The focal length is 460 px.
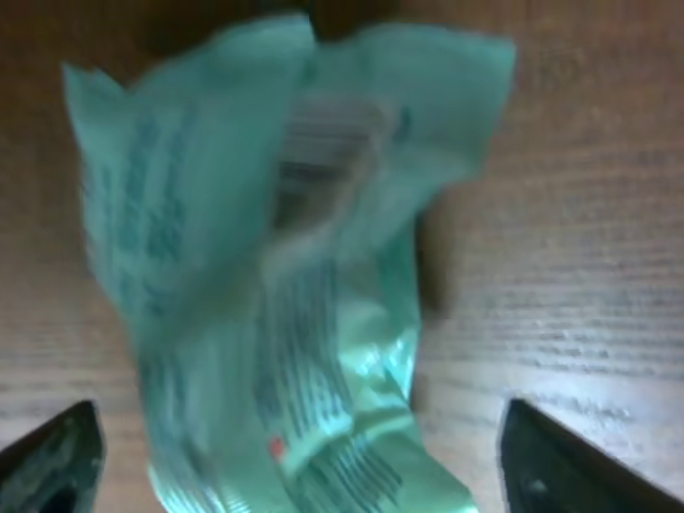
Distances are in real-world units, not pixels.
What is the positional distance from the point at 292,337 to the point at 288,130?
0.040m

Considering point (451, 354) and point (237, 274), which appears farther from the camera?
point (451, 354)

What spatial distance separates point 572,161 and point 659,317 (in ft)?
0.147

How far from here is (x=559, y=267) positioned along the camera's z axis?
11.4cm

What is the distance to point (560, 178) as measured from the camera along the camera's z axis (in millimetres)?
108

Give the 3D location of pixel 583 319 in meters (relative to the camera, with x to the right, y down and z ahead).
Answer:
(0.059, 0.016, 0.118)

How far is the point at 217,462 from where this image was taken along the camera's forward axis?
85 millimetres

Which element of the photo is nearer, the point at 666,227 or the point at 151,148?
the point at 151,148

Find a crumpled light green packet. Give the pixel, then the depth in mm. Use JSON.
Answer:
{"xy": [280, 271], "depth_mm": 85}

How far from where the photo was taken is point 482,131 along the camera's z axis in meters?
0.079

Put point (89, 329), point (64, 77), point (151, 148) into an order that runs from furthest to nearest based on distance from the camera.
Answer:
point (89, 329) > point (64, 77) > point (151, 148)

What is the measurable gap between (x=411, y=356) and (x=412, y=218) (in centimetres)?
3.5

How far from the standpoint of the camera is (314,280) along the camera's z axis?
0.092m

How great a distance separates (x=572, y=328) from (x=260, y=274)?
0.267ft

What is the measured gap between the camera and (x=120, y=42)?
0.334ft

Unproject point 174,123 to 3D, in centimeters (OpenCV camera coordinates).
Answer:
(-2.7, -2.2, 7.3)

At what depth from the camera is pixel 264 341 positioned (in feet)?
0.286

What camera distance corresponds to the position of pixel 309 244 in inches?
3.33
